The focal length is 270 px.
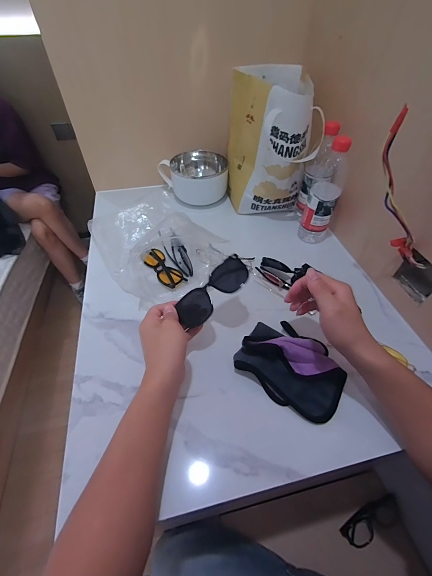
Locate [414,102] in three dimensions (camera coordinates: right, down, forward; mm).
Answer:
(297, -277, 405)

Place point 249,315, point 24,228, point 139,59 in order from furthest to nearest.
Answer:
point 24,228, point 139,59, point 249,315

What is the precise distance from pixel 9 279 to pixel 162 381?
4.038 ft

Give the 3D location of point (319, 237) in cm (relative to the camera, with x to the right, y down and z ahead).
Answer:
(25.9, -12.6, 67.7)

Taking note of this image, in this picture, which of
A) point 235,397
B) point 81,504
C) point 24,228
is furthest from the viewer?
point 24,228

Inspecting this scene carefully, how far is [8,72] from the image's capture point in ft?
4.89

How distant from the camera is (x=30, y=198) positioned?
1.34 m

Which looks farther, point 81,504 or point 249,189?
point 249,189

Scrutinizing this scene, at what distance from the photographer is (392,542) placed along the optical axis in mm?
593

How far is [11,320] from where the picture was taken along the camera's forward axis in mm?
1192

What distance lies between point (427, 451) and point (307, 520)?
58.0 cm

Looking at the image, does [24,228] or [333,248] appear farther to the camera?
[24,228]

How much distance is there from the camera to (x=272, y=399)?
40.7 cm

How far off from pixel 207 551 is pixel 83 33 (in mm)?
1087

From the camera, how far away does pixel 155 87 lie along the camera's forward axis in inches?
26.72

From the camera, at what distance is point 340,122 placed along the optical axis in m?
0.56

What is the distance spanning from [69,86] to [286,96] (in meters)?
0.49

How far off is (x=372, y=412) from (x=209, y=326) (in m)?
0.28

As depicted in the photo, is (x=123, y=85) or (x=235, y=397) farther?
(x=123, y=85)

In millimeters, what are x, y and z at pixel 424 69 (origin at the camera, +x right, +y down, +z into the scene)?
(293, -308, 381)

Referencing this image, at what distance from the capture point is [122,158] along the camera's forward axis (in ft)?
2.57

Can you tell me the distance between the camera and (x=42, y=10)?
1.714 feet

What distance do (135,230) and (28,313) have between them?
1076mm
